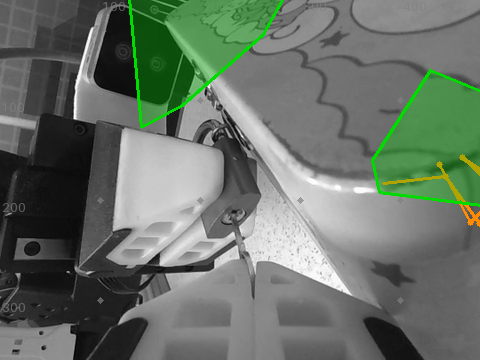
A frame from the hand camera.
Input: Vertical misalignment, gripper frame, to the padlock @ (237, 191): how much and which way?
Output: Up by 13 mm.
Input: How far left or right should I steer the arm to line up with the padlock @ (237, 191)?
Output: Left by 5 mm.
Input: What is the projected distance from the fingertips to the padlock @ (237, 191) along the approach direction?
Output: About 22 mm.
